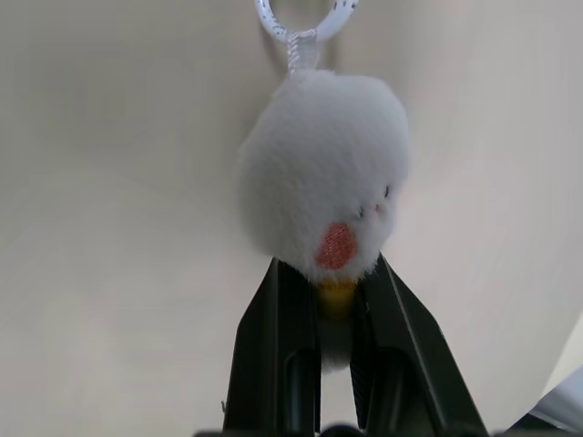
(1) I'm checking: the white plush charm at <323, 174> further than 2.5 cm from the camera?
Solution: yes
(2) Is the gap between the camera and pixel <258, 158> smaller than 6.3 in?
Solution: yes
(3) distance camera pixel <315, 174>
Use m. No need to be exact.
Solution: 0.06 m or so.
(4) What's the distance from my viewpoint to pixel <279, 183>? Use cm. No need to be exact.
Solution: Around 7 cm.
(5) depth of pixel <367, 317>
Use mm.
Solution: Roughly 64 mm from the viewpoint.
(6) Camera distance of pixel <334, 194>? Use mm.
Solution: Looks like 64 mm.
